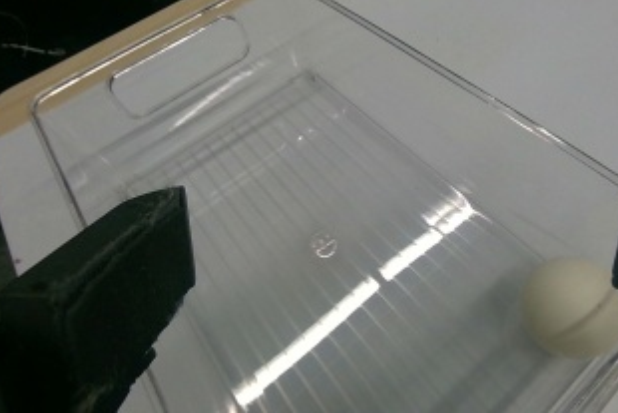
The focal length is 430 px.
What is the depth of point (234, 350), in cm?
21.4
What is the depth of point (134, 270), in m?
0.067
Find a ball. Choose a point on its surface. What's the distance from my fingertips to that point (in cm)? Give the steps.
Where the fingertips would meet: pixel (401, 202), depth ≈ 11.4 cm
Ball: pixel (573, 304), depth ≈ 16.4 cm
Forward = object depth - fingertip depth = 16.4 - 11.4 = 5.0 cm
Right of the fingertips ≈ 7.0 cm
Down from the fingertips ≈ 4.2 cm
Distance = √(forward² + right² + down²) = √(5.0² + 7.0² + 4.2²) = 9.6 cm
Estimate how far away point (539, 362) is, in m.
0.193
